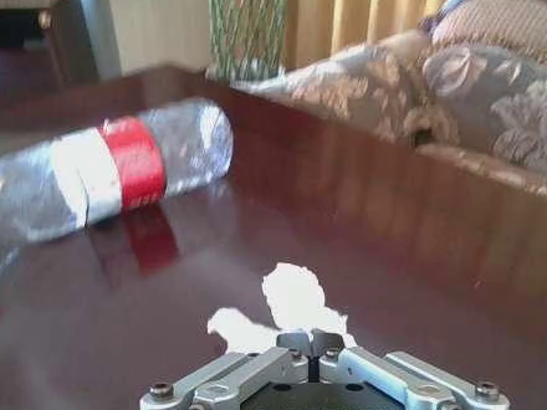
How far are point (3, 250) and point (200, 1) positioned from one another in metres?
2.65

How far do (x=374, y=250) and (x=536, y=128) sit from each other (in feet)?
3.47

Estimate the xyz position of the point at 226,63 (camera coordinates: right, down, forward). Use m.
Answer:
(-0.192, -0.584, 2.055)

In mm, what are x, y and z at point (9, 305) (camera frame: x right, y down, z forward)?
(-155, 59, 283)

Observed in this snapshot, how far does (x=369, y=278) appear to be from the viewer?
0.29 meters

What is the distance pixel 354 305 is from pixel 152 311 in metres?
0.12

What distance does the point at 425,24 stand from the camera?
1569 mm

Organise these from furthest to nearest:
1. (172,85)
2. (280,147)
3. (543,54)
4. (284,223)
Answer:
(543,54)
(172,85)
(280,147)
(284,223)

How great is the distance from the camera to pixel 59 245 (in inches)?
12.96

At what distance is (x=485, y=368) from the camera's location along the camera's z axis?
237 mm

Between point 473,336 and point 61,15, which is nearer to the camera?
point 473,336

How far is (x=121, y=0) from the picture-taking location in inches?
93.93

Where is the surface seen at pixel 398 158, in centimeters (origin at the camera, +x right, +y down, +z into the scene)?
(10.9, -4.0, 42.5)

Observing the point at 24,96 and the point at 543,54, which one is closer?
the point at 543,54

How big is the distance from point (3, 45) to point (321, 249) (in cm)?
212.8

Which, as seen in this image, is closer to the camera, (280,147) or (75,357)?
(75,357)

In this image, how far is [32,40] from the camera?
6.593 ft

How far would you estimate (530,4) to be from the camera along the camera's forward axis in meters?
1.33

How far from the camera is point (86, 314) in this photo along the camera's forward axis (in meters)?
0.27

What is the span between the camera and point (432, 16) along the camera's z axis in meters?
1.56

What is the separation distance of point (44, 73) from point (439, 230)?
6.976 feet

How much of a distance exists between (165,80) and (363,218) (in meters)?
0.36

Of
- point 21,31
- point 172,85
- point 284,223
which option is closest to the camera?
point 284,223
